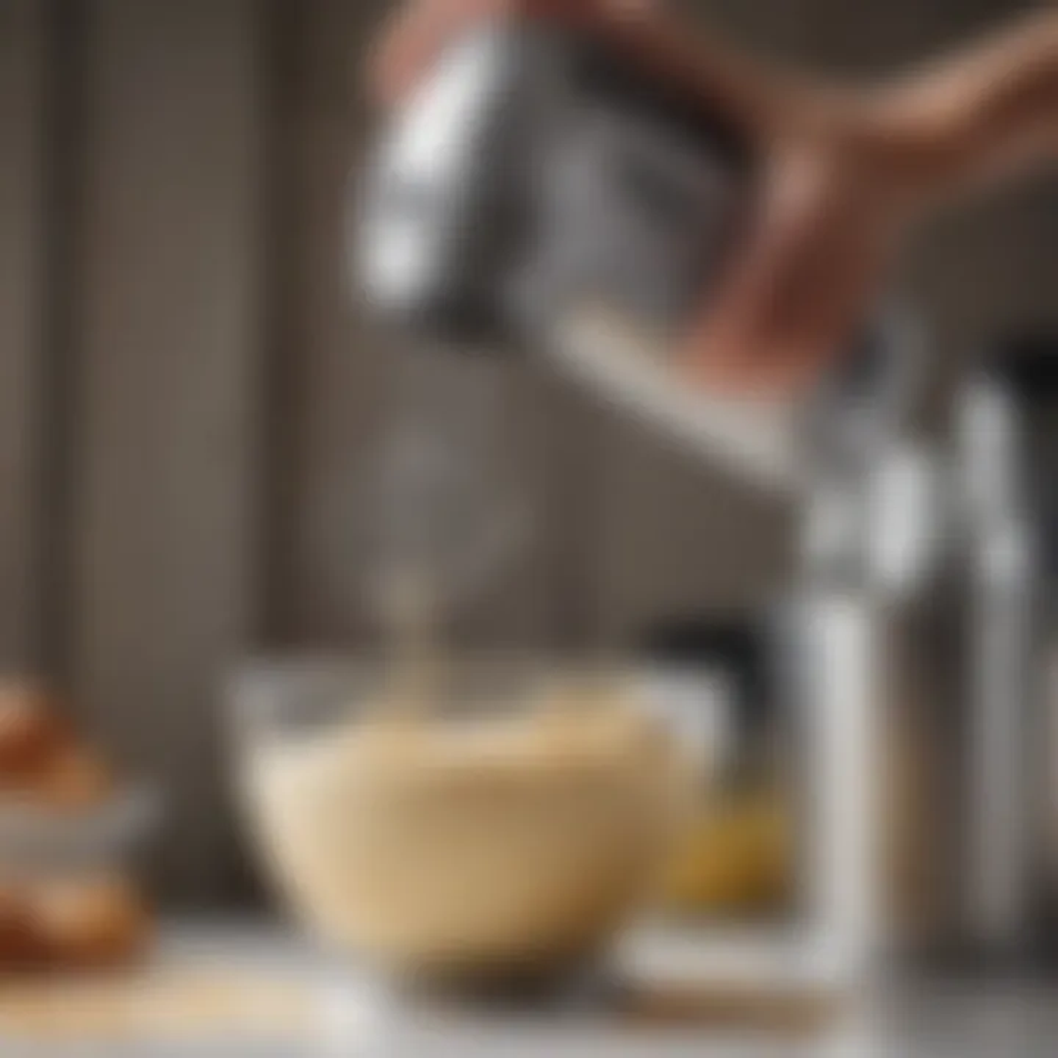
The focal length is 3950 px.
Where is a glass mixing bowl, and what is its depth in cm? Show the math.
Location: (462, 808)
Edge pixels: (241, 791), (678, 826)
Apparent size = √((678 − 241)² + (826 − 791)²) = 438 px
Physical size ≈ 18.8 cm
Distance from the camera = focal length × physical size ÷ apparent size = 3950 × 18.8 ÷ 438 = 169.5 cm
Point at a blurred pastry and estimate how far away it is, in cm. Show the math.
Location: (91, 922)
Edge pixels: (34, 913), (149, 932)
Apparent size = √((149 − 34)² + (932 − 913)²) = 117 px
Physical size ≈ 5.3 cm
Distance from the camera = focal length × physical size ÷ apparent size = 3950 × 5.3 ÷ 117 = 178.9 cm
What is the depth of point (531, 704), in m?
1.82
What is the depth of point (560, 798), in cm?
167.9
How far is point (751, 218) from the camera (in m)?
1.66
